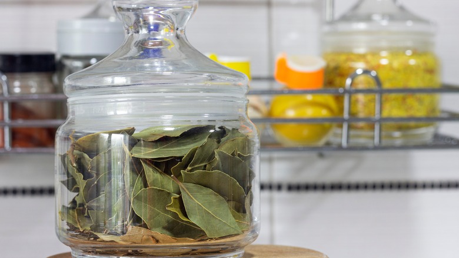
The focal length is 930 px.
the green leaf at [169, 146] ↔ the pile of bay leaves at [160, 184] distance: 0.021 metres.
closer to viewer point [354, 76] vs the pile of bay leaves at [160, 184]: The pile of bay leaves at [160, 184].
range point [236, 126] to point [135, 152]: 0.066 metres.
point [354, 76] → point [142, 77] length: 0.223 metres.
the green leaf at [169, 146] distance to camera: 0.522 metres.
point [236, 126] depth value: 0.553 metres.
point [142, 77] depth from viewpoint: 0.539 metres.
